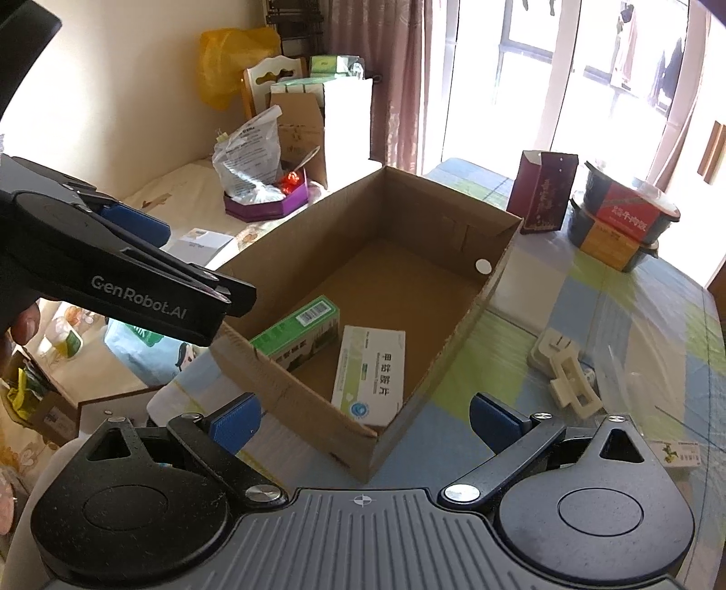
[request] Locate a checked tablecloth and estimate the distance from the camera (centimetres).
[reply] (635, 309), 46 centimeters
[request] Tell me how far into the scene the spot at pixel (492, 48) sits, measured from the camera. Report lengths in centimetres. Just the number.
[reply] 135
